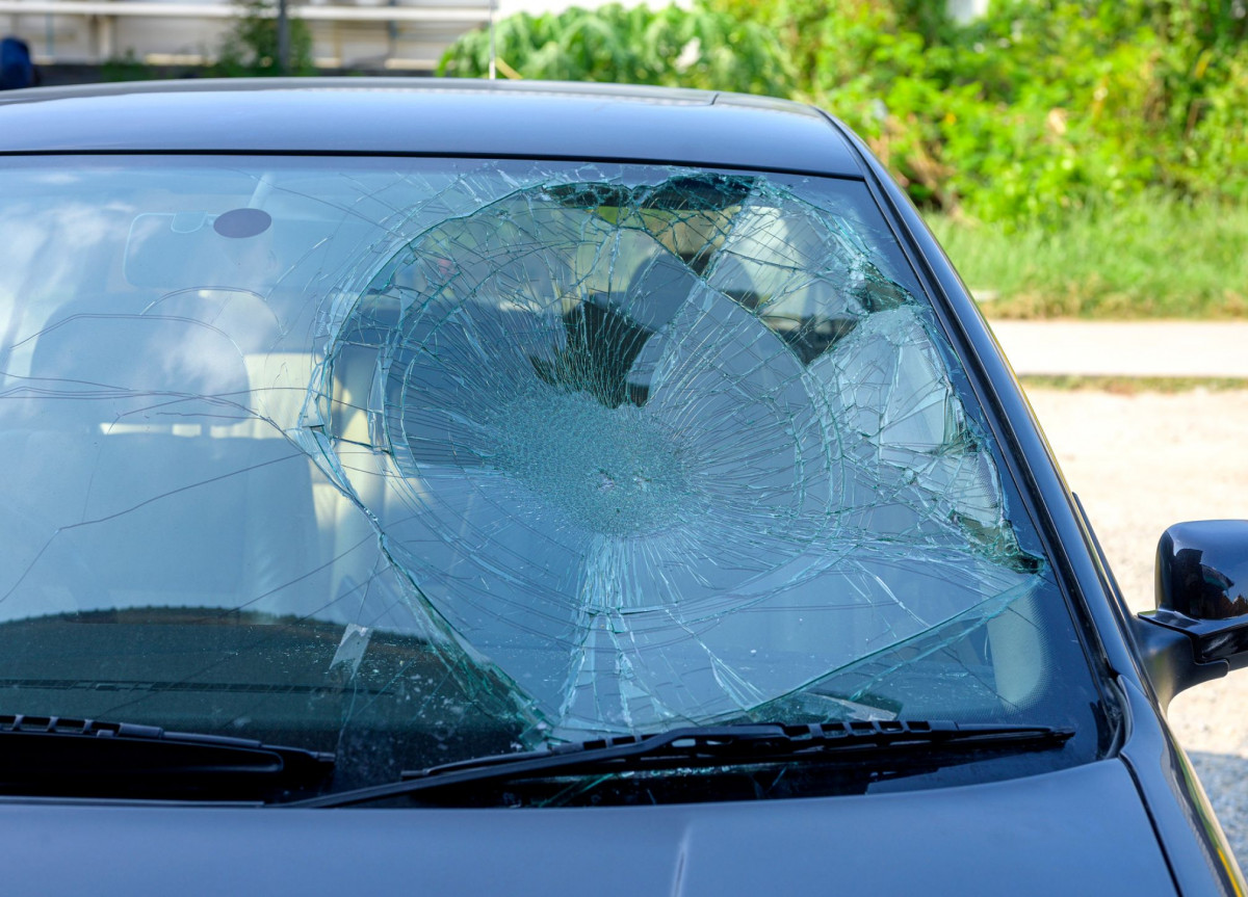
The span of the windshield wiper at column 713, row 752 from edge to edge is 0.03 m.
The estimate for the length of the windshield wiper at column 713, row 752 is 0.71 m.
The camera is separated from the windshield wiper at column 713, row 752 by 1.73 m.
